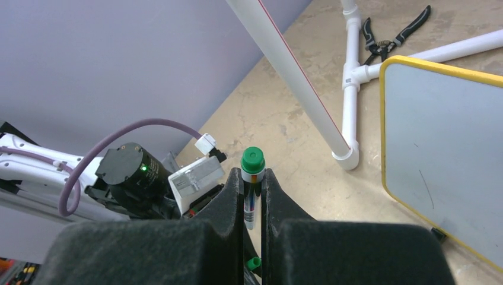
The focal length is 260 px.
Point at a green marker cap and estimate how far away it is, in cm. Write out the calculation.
Position in the image: (252, 160)
Opposite edges: (252, 146), (252, 174)
Size in pixels = 174 - 146 = 28 px
Real size ~ 1.2 cm
Distance = focal length * real size / size in pixels = 260 * 1.2 / 28 = 11.1 cm
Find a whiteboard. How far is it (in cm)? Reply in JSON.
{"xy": [442, 99], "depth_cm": 21.0}
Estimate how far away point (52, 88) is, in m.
0.583
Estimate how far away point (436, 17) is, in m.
0.496
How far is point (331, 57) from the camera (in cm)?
61.3
